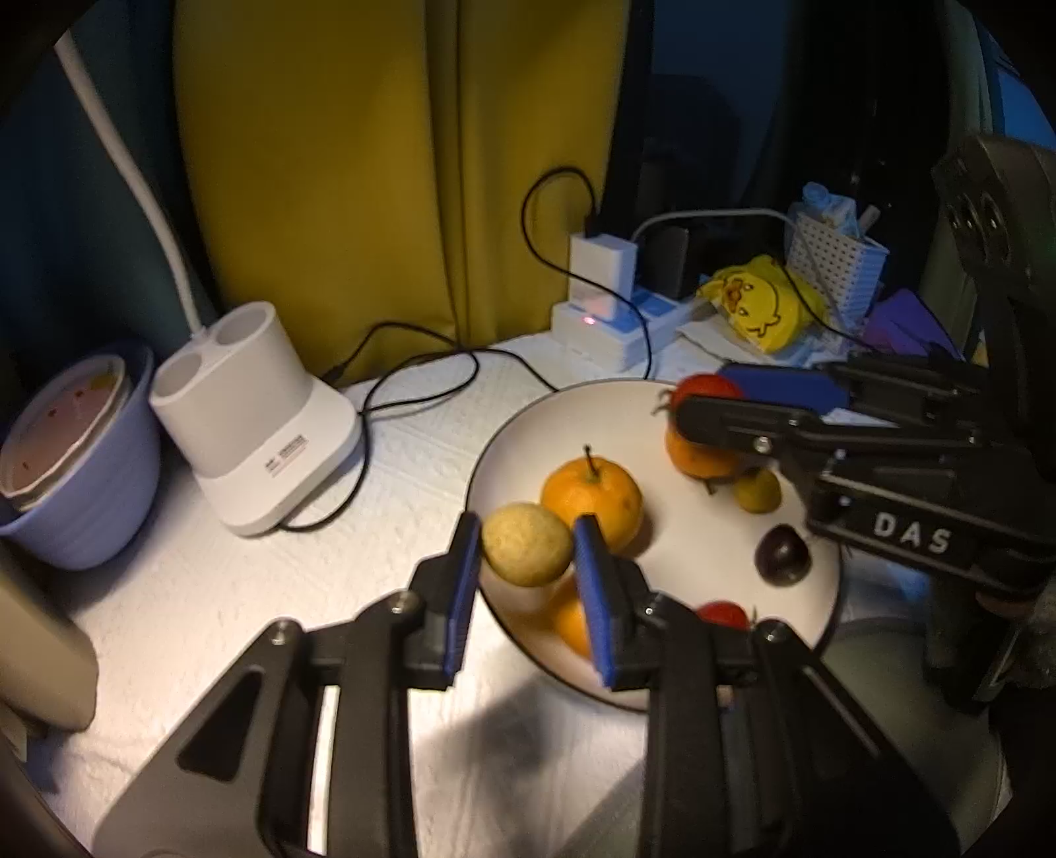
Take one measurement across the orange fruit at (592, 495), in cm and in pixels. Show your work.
Physical span ~ 4.0 cm
Endpoints: (553, 472), (640, 523)
Apparent span = sqrt((640 - 553)**2 + (523 - 472)**2) = 101 px
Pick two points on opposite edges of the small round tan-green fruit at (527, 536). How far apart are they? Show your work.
Physical span ~ 2.4 cm
Endpoints: (527, 503), (527, 587)
Apparent span = 587 - 503 = 84 px
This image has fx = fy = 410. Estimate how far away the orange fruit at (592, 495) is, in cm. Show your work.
Depth = focal length * physical span / apparent span = 410 * 4.0 / 101 = 16.2 cm
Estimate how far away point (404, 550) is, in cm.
17.3
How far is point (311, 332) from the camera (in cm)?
22.8
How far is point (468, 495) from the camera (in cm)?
16.1
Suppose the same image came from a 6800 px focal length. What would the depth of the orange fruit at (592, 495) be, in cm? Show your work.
Depth = focal length * physical span / apparent span = 6800 * 4.0 / 101 = 269.3 cm
